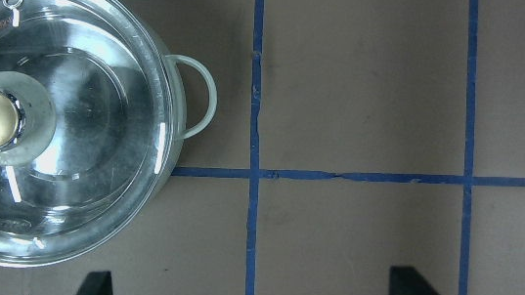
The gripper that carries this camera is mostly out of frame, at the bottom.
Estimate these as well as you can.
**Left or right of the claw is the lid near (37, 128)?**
left

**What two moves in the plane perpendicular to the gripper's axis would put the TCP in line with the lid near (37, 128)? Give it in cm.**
14.1 to the left, then 3.3 up

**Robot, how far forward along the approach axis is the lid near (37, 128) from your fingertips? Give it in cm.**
17.3

